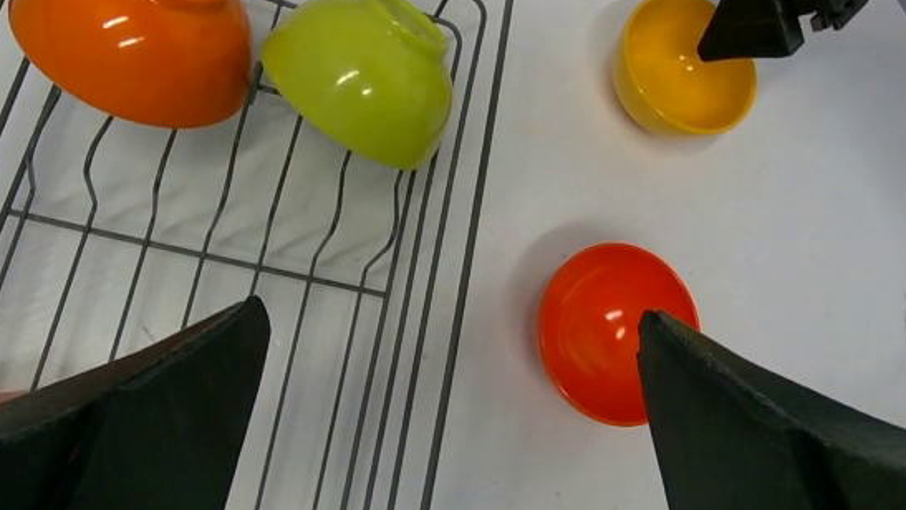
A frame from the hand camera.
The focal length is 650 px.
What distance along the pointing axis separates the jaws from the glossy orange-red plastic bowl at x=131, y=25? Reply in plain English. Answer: Something like 183 millimeters.
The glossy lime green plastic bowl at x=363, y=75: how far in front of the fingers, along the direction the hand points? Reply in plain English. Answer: It's 187 millimeters.
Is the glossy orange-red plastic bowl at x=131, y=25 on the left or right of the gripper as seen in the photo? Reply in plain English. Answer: It's left for the glossy orange-red plastic bowl at x=131, y=25.
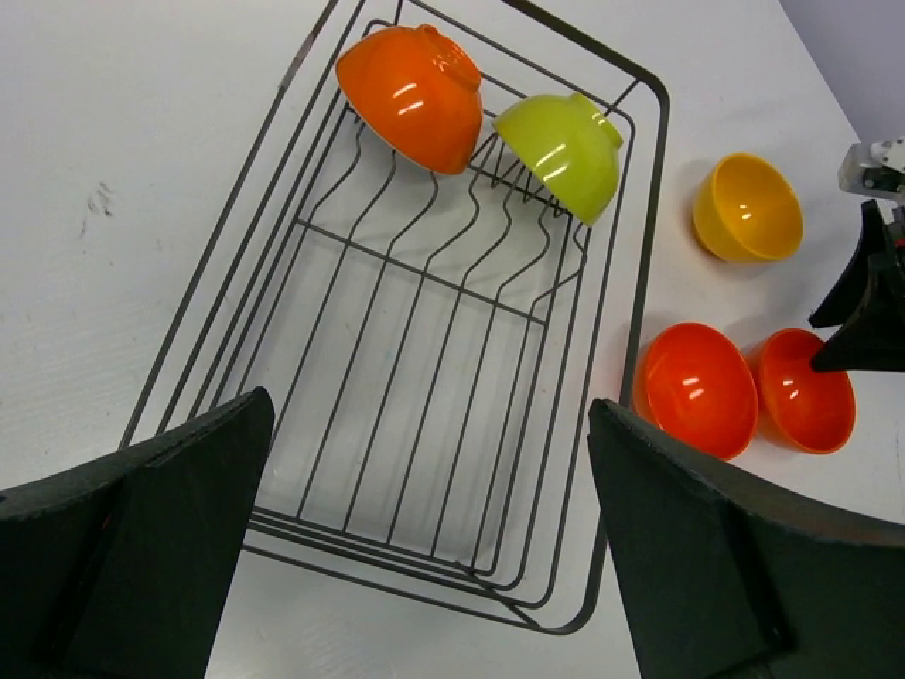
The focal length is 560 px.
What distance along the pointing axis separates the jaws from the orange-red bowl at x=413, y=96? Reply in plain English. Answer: Something like 265 millimeters.
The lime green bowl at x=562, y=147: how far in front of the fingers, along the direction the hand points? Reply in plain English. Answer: It's 259 millimeters.
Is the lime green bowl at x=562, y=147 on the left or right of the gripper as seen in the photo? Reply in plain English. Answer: It's right for the lime green bowl at x=562, y=147.
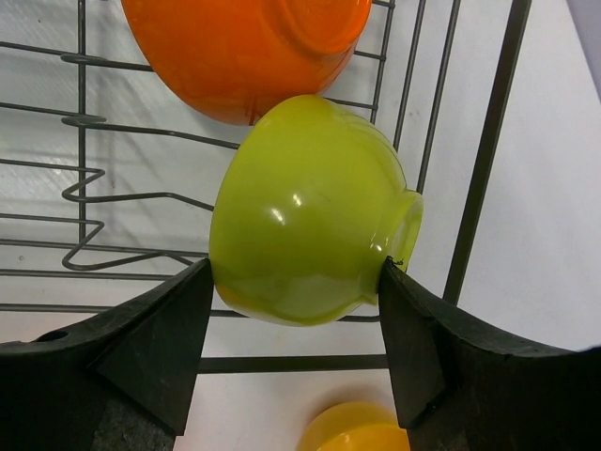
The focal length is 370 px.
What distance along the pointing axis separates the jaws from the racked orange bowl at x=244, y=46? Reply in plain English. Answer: Something like 51 millimeters.
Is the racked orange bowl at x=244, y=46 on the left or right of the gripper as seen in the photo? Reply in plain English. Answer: It's left for the racked orange bowl at x=244, y=46.
